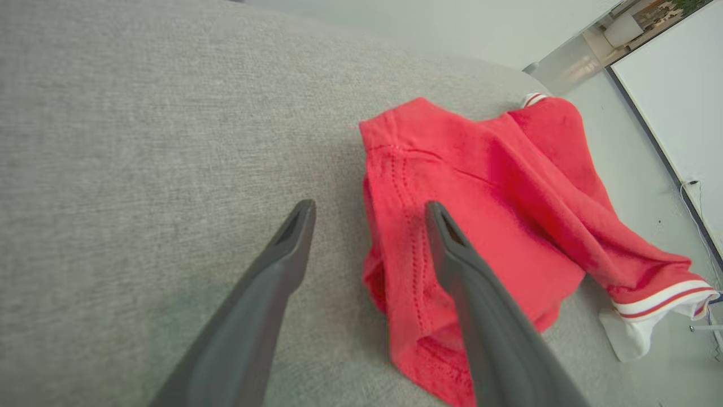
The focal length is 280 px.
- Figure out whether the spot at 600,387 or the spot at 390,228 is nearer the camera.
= spot at 390,228
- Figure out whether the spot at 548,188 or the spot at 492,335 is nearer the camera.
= spot at 492,335
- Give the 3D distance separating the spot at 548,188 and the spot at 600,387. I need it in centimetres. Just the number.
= 19.1
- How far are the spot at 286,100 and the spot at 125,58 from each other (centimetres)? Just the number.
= 7.6
